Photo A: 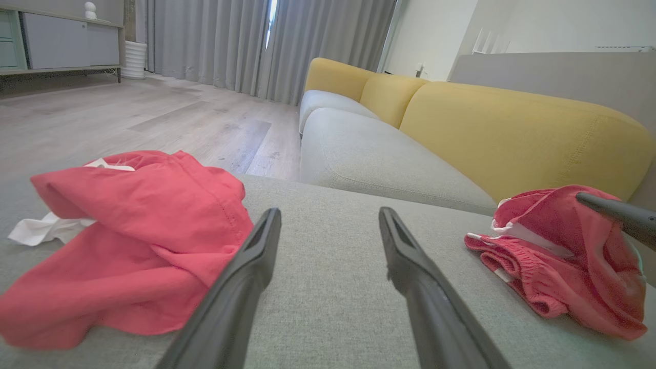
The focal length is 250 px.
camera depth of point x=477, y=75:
59.1 inches
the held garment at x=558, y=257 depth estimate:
11.2 inches
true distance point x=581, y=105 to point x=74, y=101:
100.6 inches
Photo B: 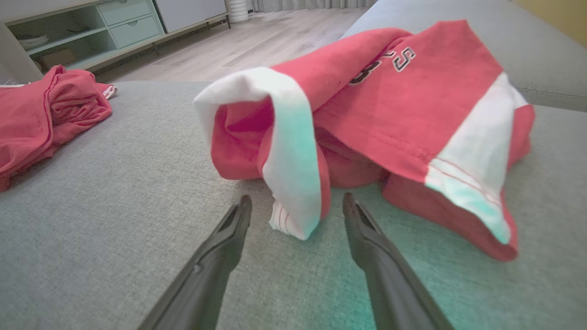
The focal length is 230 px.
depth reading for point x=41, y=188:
7.5 inches
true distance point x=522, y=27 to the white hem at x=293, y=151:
29.0 inches
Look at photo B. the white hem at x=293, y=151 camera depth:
3.6 inches
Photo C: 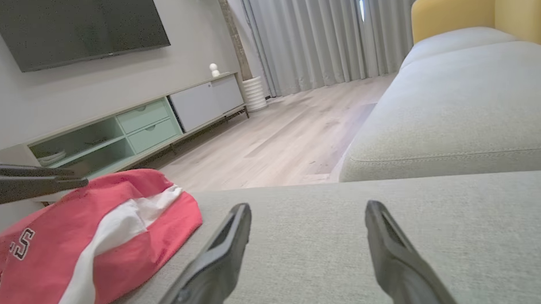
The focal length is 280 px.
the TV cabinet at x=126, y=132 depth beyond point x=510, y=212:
74.7 inches
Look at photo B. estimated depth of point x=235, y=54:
71.0 inches
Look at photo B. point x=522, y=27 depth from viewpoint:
18.9 inches
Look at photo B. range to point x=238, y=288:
4.4 inches
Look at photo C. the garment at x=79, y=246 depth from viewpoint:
10.4 inches
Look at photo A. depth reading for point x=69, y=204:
7.0 inches
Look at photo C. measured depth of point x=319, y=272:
8.4 inches
